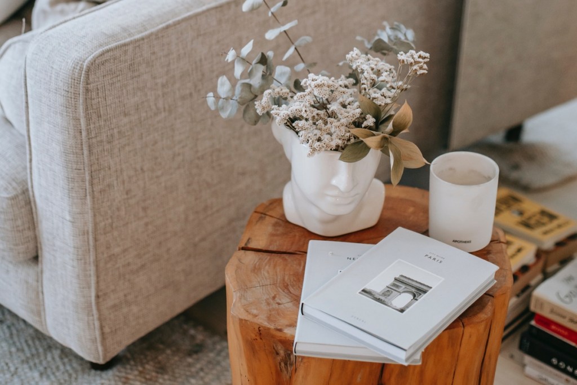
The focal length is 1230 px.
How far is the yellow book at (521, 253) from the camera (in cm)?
234.3
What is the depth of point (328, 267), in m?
1.713
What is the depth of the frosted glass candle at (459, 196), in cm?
188.2
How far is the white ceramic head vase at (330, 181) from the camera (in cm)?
187.3
